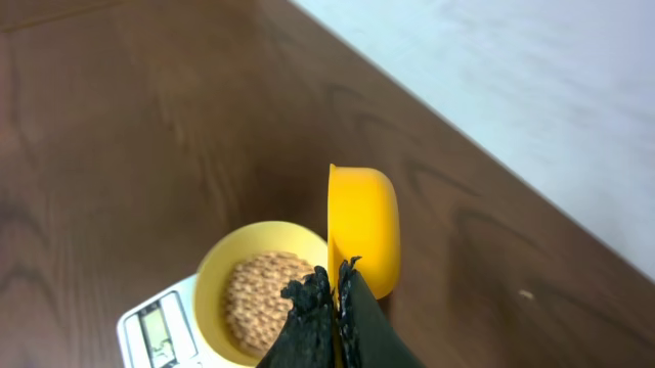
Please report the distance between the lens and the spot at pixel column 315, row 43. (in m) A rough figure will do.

0.63 metres

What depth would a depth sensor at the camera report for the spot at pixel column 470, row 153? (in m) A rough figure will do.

0.46 metres

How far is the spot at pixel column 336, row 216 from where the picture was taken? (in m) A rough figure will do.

0.13 metres

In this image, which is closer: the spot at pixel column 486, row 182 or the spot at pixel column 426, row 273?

The spot at pixel column 426, row 273

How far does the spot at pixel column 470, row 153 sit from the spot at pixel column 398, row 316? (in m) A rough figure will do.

0.25 metres

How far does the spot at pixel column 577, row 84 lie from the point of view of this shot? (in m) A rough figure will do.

0.33 metres

